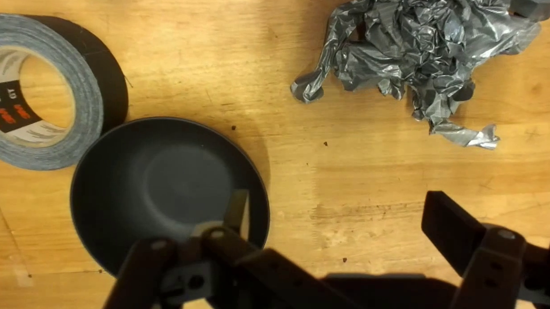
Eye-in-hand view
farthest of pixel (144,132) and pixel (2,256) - pixel (2,256)
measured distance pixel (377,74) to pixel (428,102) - 5 centimeters
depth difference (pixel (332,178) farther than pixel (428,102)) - 7 centimeters
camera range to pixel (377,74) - 25 centimeters
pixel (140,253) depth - 10 centimeters
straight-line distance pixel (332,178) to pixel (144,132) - 18 centimeters
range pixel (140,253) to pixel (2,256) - 40 centimeters
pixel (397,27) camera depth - 24 centimeters
